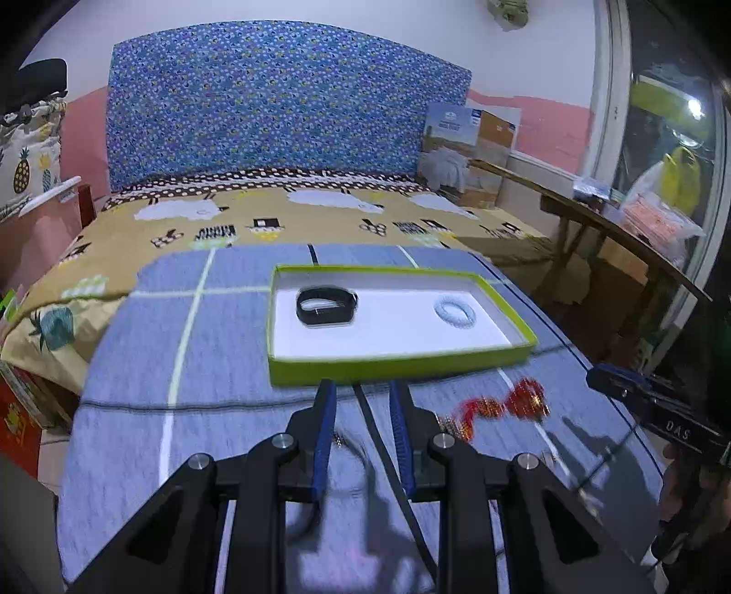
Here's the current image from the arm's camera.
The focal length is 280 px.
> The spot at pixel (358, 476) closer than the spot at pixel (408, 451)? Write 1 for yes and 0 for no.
0
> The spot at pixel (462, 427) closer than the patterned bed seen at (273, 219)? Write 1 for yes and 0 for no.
1
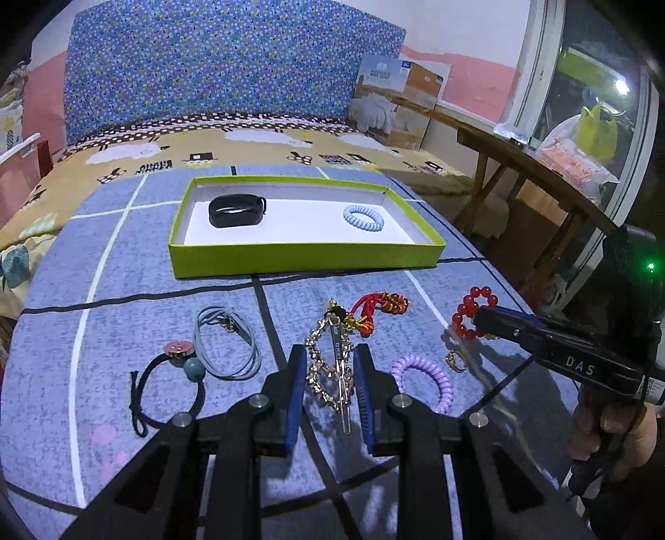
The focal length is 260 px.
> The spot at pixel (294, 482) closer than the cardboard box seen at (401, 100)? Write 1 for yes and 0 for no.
1
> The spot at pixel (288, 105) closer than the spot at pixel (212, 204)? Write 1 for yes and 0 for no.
0
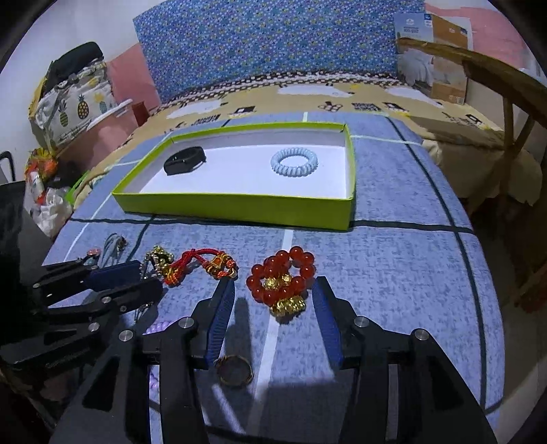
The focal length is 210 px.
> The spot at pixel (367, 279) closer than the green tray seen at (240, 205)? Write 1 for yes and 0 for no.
1
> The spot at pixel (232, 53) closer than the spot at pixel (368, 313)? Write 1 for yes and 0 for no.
0
